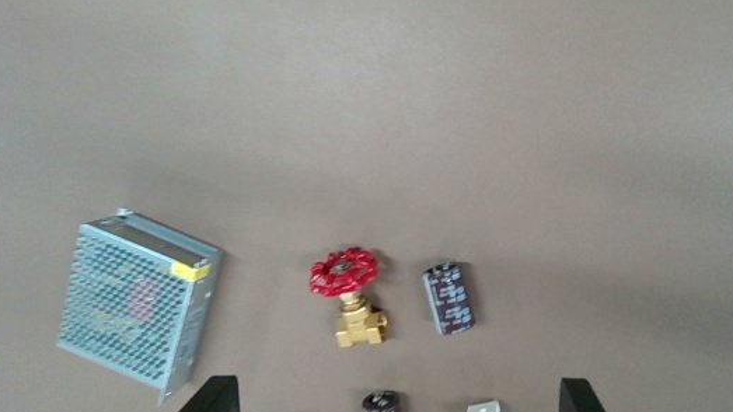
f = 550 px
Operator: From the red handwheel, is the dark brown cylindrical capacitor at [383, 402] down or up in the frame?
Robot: down
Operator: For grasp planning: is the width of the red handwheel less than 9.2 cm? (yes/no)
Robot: Yes.
